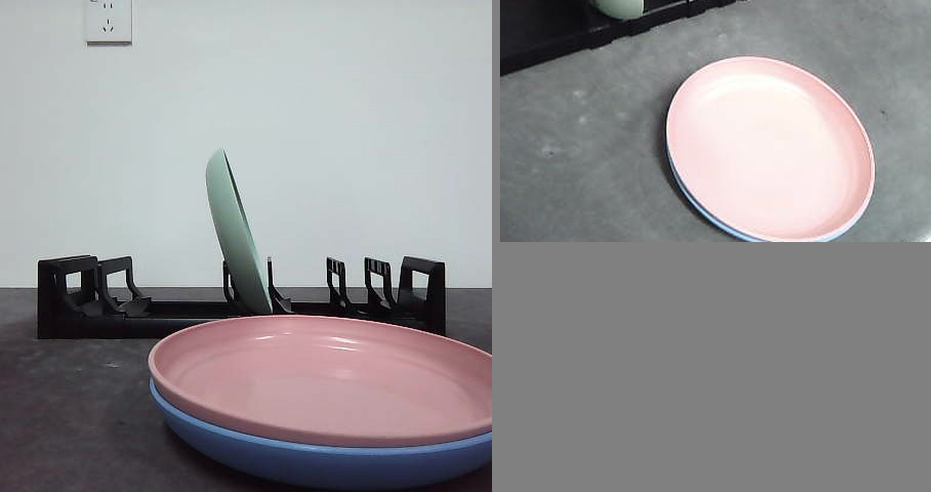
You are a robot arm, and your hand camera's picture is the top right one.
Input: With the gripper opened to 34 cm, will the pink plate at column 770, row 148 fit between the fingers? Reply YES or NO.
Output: YES.
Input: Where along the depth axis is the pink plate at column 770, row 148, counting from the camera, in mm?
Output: 525 mm.
